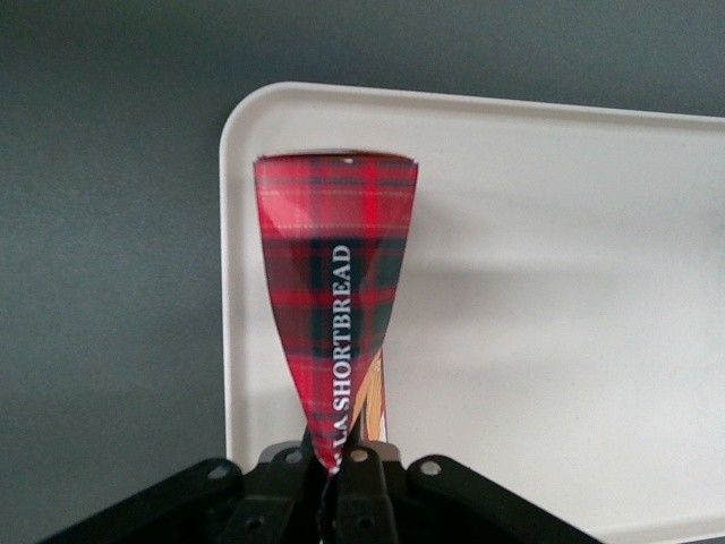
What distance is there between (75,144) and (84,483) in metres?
0.162

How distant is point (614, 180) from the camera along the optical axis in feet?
0.843

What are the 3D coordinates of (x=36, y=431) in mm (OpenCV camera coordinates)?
(-156, 73, 207)

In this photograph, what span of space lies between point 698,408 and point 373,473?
0.937 ft

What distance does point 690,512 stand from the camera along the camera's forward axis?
296 mm

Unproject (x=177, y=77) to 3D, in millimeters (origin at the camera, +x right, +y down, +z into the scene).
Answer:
(-88, -93, 204)

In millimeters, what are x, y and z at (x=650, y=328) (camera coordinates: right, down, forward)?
(179, 31, 274)

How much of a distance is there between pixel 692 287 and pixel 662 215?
0.052 metres

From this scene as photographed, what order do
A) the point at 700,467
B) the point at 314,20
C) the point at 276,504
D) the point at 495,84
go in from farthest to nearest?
1. the point at 700,467
2. the point at 495,84
3. the point at 314,20
4. the point at 276,504

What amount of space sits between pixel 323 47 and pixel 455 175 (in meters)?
0.093

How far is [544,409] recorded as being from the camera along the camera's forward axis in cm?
26.3

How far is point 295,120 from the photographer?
21.6cm

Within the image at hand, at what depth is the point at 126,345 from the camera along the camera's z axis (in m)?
0.211

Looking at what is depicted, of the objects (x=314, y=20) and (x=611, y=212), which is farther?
(x=611, y=212)

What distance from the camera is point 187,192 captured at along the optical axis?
0.210m

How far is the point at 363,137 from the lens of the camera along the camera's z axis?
22.4 cm

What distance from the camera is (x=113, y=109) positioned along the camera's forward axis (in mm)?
199

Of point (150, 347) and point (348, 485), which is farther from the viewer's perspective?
point (150, 347)

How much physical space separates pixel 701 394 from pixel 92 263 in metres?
0.369

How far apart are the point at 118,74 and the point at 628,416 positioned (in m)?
0.342

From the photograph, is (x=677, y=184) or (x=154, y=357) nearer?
(x=154, y=357)

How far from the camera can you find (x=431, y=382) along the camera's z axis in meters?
0.246

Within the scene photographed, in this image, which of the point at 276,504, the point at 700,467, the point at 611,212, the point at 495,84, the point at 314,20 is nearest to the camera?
the point at 276,504
